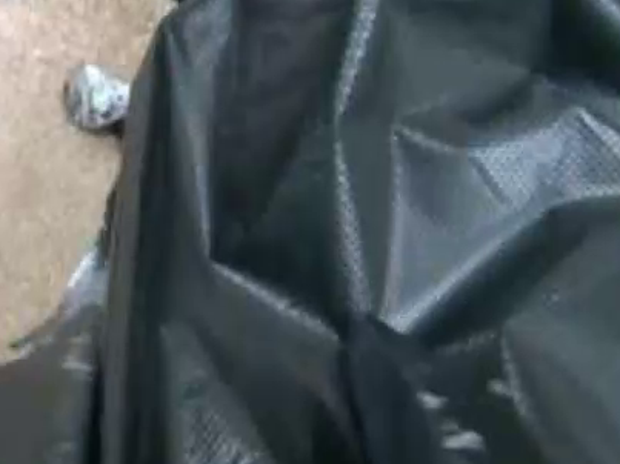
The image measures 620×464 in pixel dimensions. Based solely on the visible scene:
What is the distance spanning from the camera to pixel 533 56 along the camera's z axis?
0.156 metres

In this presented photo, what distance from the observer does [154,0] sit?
660 millimetres

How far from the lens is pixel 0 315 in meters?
0.466

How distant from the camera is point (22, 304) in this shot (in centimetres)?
47.5
